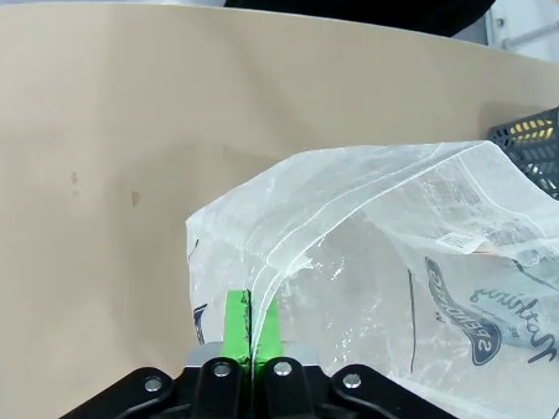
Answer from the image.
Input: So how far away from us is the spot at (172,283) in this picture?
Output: 41 centimeters
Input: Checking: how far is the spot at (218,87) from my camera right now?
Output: 43 centimeters
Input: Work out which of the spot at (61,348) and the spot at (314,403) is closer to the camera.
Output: the spot at (314,403)
